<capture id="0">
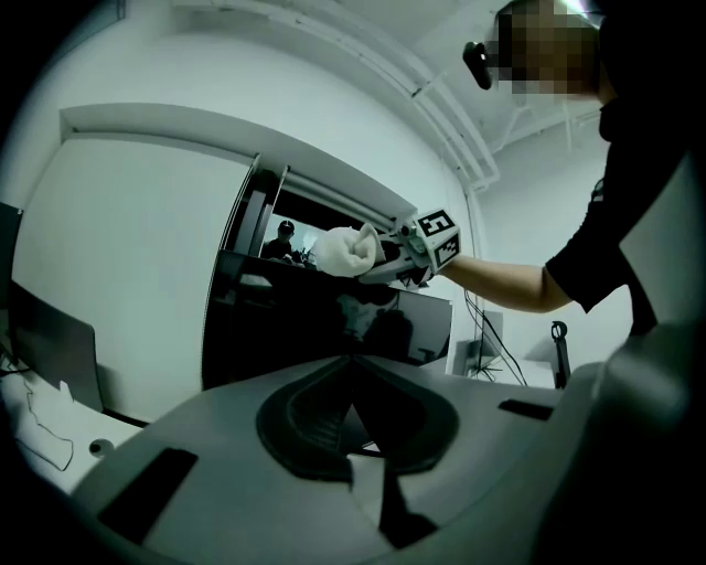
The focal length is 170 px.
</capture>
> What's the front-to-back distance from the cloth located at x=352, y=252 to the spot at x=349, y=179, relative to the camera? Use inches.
~18.8 inches
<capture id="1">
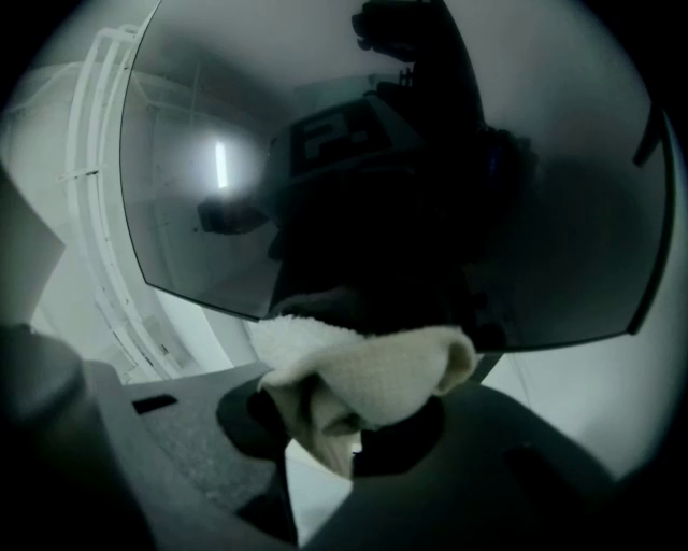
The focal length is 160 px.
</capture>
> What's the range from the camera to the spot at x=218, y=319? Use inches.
~25.8 inches
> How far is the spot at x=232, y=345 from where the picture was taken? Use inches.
~28.8 inches
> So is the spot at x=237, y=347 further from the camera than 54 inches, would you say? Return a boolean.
false
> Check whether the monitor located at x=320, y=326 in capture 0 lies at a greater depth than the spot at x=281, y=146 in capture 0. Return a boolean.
false
